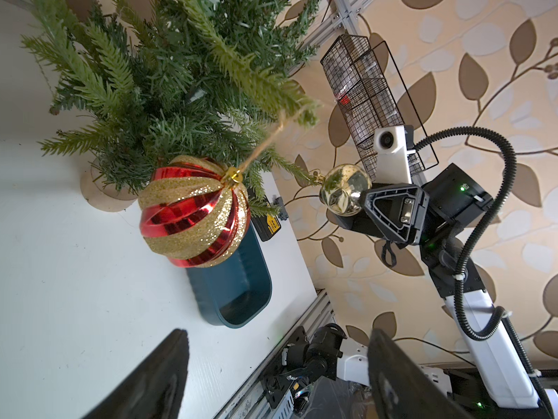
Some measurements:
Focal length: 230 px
**Relative to the gripper, how far over to the left or right is the shiny gold ball in cm?**
right: 7.8 centimeters

**Give the along-axis distance from the fingertip plane to the shiny gold ball. (Unit: cm)**
19.1 centimeters

